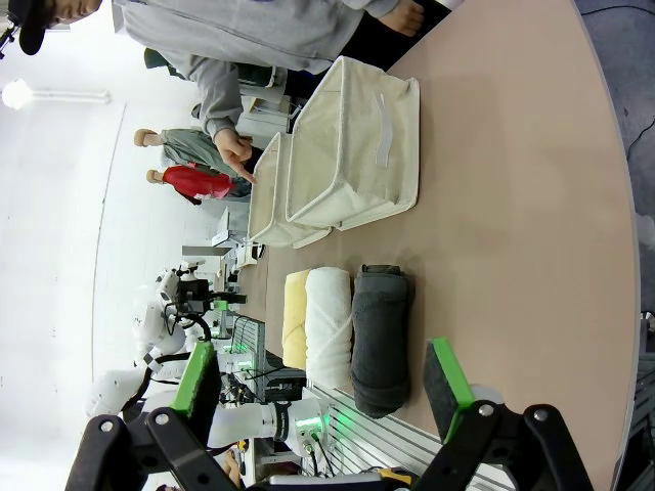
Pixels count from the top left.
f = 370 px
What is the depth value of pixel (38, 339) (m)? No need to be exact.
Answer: approx. 4.08m
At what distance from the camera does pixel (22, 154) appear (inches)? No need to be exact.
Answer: approx. 167in
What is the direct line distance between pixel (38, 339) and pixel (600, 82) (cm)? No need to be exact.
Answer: approx. 601cm
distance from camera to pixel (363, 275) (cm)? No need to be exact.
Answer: approx. 51cm
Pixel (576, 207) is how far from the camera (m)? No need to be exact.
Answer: approx. 0.28m
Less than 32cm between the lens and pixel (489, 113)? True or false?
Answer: false
